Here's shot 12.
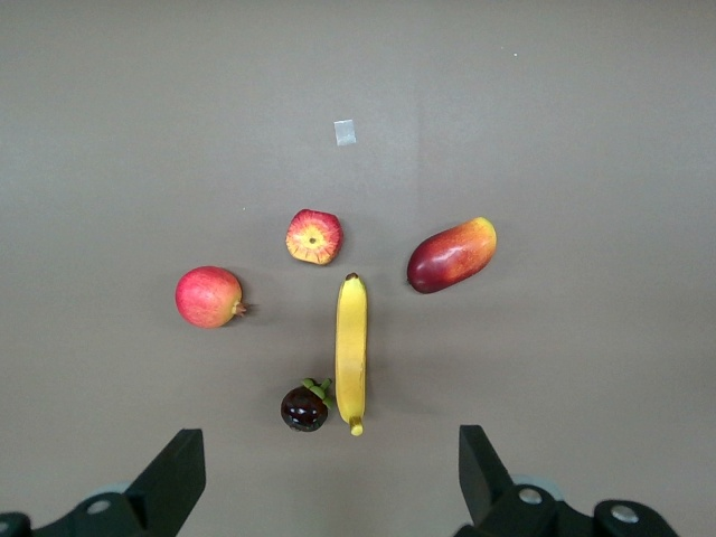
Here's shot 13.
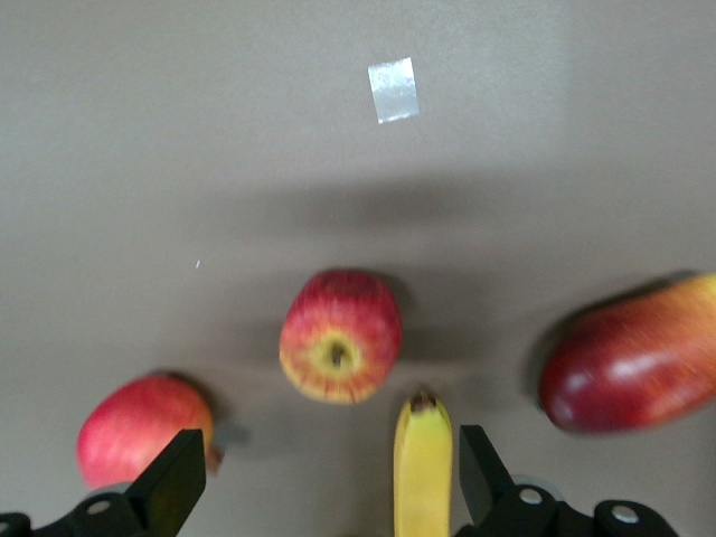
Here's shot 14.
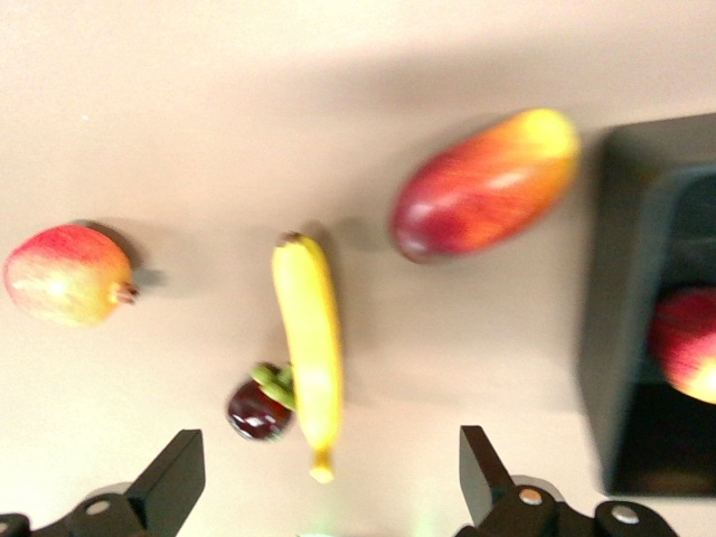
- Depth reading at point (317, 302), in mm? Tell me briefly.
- The camera is separated from point (317, 302) by 318 mm.
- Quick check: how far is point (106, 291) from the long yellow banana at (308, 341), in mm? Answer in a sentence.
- Going straight from point (106, 291) to the long yellow banana at (308, 341) covers 156 mm.
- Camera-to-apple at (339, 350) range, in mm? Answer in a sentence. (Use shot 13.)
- The z-distance from the camera to the apple at (339, 350) is 225 mm.
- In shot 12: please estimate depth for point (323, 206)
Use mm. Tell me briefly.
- Looking through the camera, point (323, 206) is about 560 mm away.
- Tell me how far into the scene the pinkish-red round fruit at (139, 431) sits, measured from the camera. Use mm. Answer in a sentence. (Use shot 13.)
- The camera is separated from the pinkish-red round fruit at (139, 431) by 257 mm.
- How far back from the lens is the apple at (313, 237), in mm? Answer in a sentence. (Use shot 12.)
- From the lens, the apple at (313, 237) is about 506 mm away.
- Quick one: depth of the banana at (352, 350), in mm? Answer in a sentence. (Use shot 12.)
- The banana at (352, 350) lies at roughly 548 mm from the camera.
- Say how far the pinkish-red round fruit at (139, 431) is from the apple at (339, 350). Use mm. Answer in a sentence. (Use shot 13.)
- The pinkish-red round fruit at (139, 431) and the apple at (339, 350) are 137 mm apart.
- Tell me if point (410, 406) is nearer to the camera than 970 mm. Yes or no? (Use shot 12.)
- yes
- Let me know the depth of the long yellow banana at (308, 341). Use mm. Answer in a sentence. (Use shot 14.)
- The camera sees the long yellow banana at (308, 341) at a depth of 337 mm.
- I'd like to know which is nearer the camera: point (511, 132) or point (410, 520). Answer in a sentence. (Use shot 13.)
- For point (511, 132) versus point (410, 520), closer to the camera is point (511, 132).
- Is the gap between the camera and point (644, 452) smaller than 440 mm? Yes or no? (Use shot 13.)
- yes
